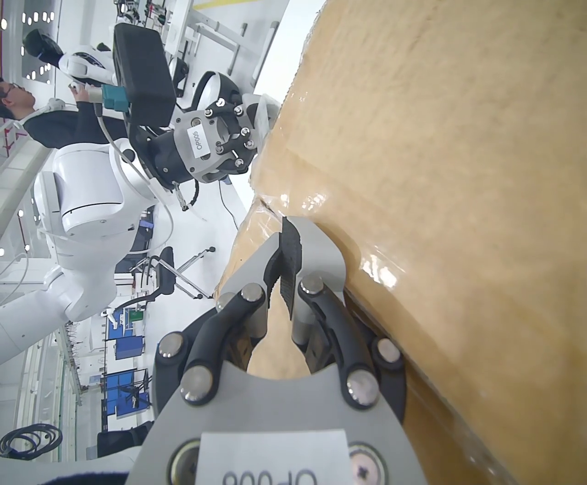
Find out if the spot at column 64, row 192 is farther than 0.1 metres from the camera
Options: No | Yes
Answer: Yes
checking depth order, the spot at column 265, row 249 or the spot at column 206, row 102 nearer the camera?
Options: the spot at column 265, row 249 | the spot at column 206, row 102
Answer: the spot at column 265, row 249
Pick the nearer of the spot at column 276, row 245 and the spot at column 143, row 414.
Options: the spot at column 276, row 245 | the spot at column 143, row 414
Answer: the spot at column 276, row 245
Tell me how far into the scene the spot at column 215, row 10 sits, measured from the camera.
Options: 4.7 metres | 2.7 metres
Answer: 2.7 metres
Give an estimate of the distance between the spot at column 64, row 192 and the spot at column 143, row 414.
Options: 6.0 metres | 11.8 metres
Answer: 6.0 metres
